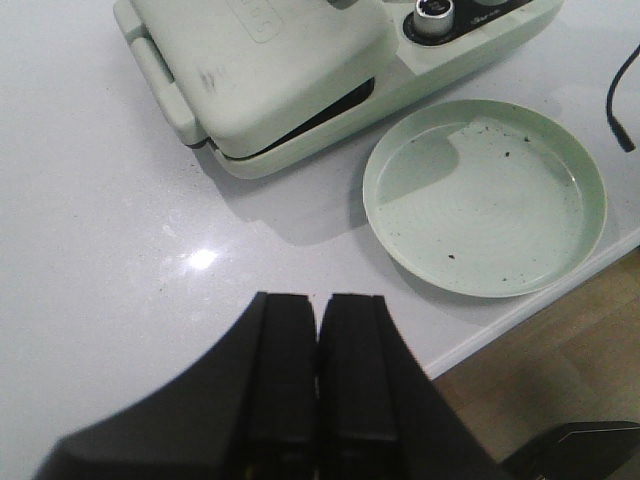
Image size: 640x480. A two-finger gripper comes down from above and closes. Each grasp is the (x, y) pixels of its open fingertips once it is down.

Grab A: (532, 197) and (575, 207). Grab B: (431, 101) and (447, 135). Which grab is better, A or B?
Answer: B

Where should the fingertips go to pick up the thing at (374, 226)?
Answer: [[570, 218], [616, 230]]

